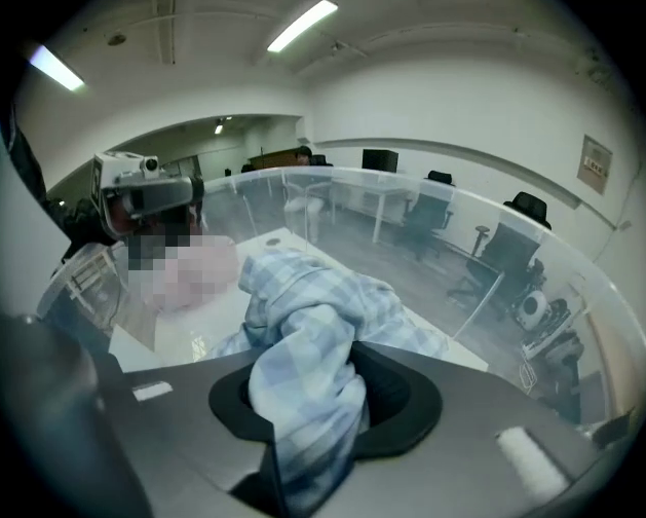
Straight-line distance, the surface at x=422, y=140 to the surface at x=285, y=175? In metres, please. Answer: Approximately 2.49 m.
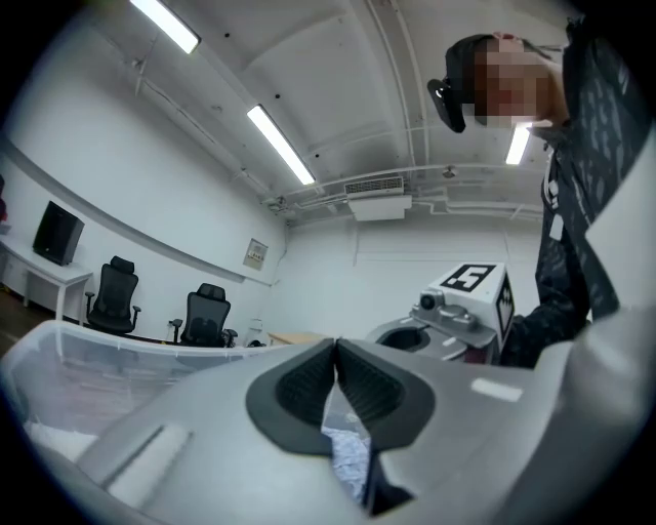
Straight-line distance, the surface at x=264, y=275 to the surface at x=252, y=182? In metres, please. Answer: Approximately 1.83 m.
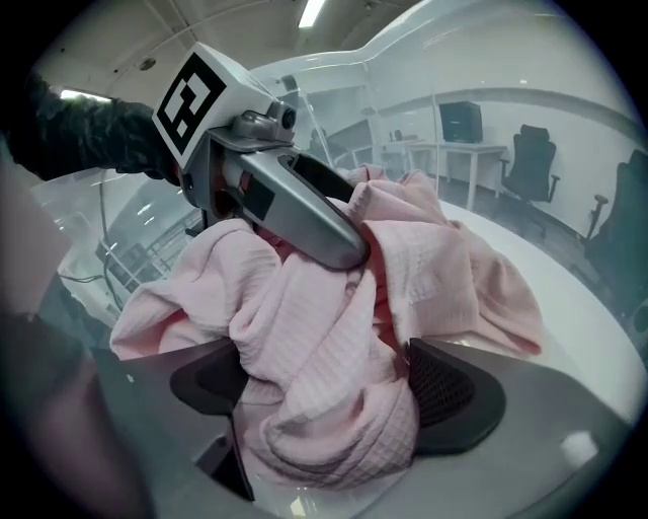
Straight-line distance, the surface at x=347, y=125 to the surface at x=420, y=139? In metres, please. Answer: Approximately 2.43 m.
